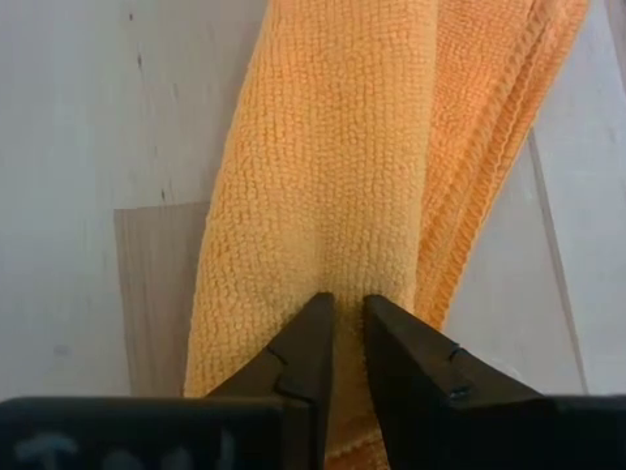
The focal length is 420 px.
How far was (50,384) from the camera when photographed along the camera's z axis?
9.1cm

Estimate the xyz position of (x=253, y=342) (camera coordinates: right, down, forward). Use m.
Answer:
(-0.014, 0.024, 0.096)

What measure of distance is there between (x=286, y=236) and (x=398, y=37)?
2.39 inches

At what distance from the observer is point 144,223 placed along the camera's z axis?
0.100 m

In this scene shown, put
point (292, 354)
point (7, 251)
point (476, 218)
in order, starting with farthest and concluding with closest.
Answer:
point (476, 218)
point (7, 251)
point (292, 354)

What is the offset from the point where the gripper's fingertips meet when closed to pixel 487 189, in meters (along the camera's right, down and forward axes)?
(0.041, -0.032, 0.013)

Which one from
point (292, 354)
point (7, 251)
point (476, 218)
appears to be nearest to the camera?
point (292, 354)

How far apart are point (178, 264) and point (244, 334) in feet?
0.077

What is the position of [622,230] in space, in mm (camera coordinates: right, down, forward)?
(97, -1, 133)

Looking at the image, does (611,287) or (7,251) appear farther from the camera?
(611,287)

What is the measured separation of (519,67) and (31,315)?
0.148 metres

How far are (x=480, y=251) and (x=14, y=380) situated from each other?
0.119 meters

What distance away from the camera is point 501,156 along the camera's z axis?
0.410 feet

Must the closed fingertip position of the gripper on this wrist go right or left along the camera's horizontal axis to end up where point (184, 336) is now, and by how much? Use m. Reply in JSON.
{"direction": "left", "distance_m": 0.039}

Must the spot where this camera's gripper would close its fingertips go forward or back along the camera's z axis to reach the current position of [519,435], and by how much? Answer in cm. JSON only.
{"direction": "back", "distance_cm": 6.7}

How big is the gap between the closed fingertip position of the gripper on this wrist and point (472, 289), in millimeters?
37

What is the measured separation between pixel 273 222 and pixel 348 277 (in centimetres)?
2.3

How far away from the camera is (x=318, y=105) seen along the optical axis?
0.108 meters

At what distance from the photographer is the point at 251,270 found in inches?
3.88

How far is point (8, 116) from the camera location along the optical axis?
0.096 metres

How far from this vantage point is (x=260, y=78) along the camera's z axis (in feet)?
0.351

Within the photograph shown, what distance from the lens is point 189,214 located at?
103mm

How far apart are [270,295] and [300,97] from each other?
5.0 cm

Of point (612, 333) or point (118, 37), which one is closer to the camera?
point (118, 37)

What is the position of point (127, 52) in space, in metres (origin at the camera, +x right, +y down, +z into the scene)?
(-0.046, -0.045, 0.104)

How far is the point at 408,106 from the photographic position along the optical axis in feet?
0.362
